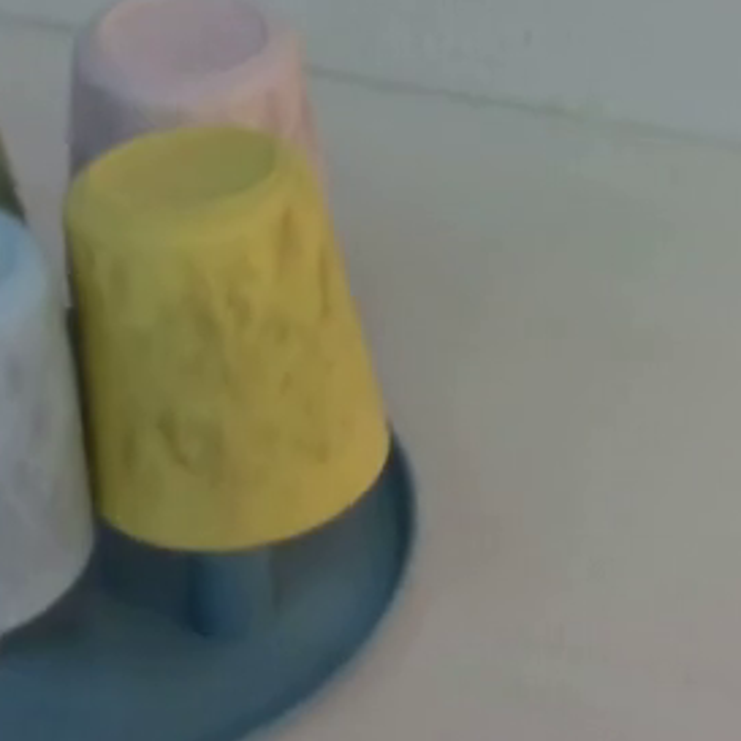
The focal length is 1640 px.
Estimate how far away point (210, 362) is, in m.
0.376
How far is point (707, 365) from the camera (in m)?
0.553
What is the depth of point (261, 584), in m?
0.442
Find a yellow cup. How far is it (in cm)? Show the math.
Position in the image: (232, 392)
Endpoints: (196, 129), (253, 546)
Size in pixels = sqrt((253 - 196)^2 + (546 - 129)^2) = 421 px
True size ≈ 10.1 cm
Depth = focal length * true size / size in pixels = 1640 * 10.1 / 421 = 39.3 cm
